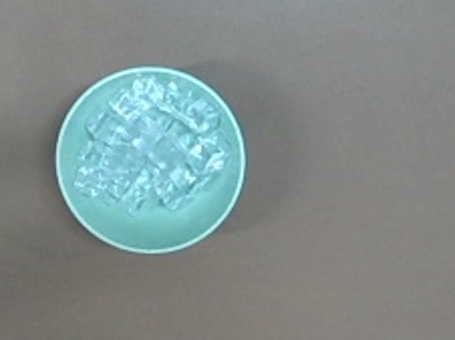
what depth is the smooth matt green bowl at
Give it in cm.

About 56.5 centimeters from the camera.

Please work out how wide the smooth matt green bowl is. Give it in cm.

Just about 13.5 centimeters.

